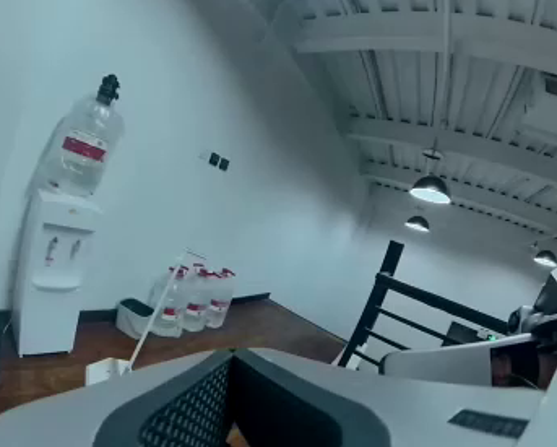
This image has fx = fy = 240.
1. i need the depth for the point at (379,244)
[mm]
Approximately 6013 mm.
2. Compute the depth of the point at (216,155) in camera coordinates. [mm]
The depth is 1840 mm.
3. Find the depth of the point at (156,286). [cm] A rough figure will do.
Around 165 cm.
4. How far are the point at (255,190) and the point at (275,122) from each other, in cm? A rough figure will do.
Roughly 71 cm.
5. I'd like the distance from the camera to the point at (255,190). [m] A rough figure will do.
It's 2.39 m away.
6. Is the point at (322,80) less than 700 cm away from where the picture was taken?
Yep
